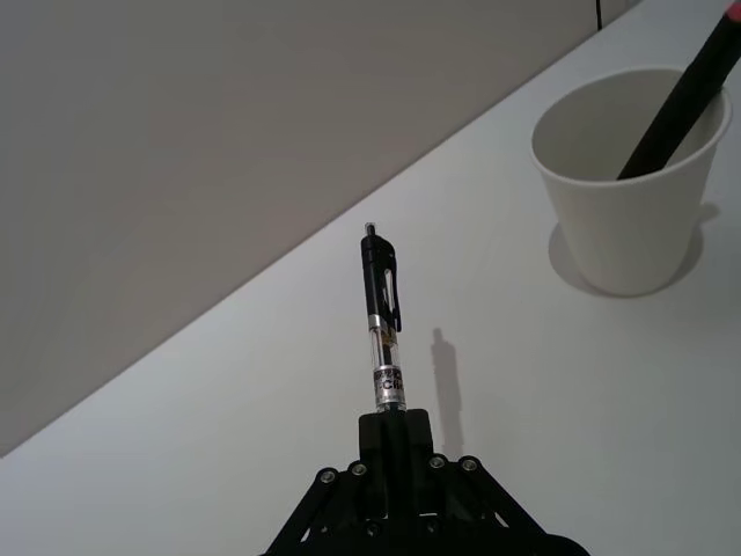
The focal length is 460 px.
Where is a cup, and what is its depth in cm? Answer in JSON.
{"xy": [626, 228], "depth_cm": 24.2}
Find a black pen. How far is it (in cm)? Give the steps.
Location: (379, 255)
Edge pixels: (368, 319), (400, 316)
Apparent span = sqrt((400 - 368)^2 + (319 - 316)^2) = 32 px
Real span: about 1.4 cm
Distance = focal length * real span / apparent span = 460 * 1.4 / 32 = 20.1 cm
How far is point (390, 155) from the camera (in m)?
0.465
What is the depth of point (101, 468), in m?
0.385
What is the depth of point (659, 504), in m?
0.230
